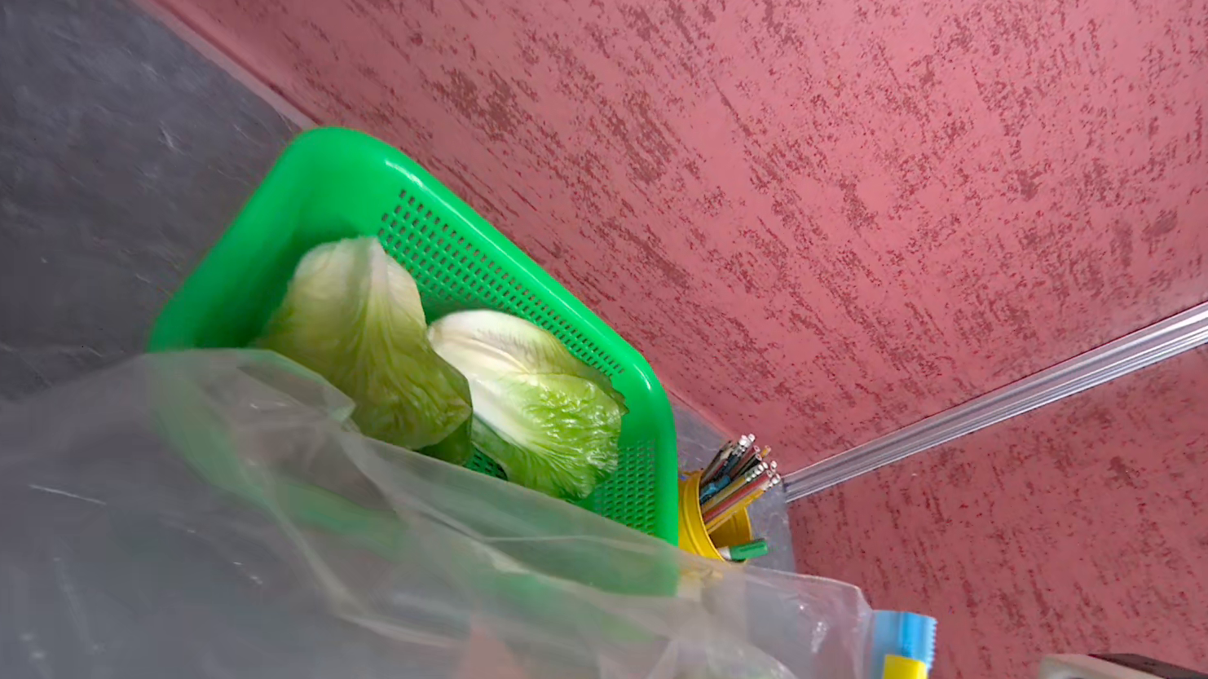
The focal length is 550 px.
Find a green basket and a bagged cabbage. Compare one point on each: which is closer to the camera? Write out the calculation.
Green basket: at (341, 186), depth ≈ 38.2 cm
Bagged cabbage: at (346, 325), depth ≈ 32.6 cm
Compare the depths: 32.6 < 38.2
Closer: bagged cabbage
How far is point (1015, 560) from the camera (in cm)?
76.0
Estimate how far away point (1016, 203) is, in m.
0.57
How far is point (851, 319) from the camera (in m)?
0.70
